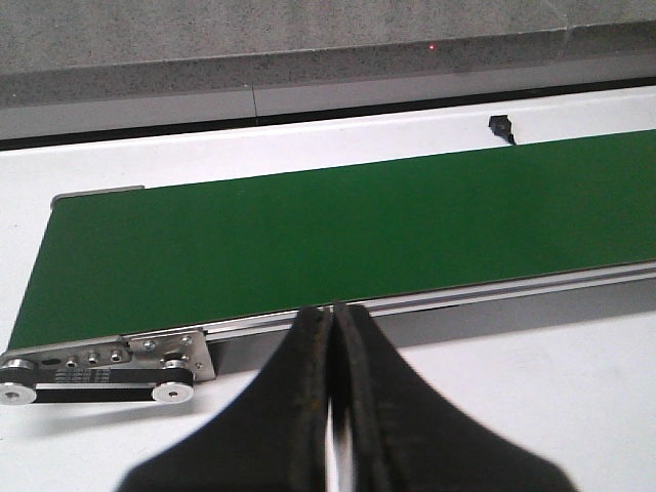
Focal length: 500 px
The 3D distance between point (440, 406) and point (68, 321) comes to 33.9 centimeters.
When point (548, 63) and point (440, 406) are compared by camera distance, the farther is point (548, 63).
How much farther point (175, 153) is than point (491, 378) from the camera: 20.5 centimeters.
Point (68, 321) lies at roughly 34.8 centimeters from the camera.
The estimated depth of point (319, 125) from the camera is 62.5 centimeters.
